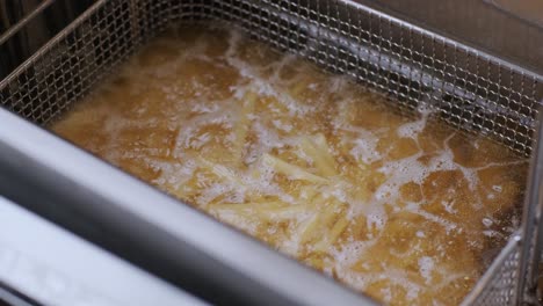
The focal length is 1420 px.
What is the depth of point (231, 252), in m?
0.754
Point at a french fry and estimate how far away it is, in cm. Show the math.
Pixel: (243, 125)
Edge pixels: (236, 159), (250, 90)
Apparent span = sqrt((250 - 236)^2 + (159 - 90)^2) = 70 px
Physical span ≈ 5.5 cm
Depth = focal length * physical span / apparent span = 1420 * 5.5 / 70 = 111.6 cm
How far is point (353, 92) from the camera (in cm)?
113.5
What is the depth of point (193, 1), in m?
1.192
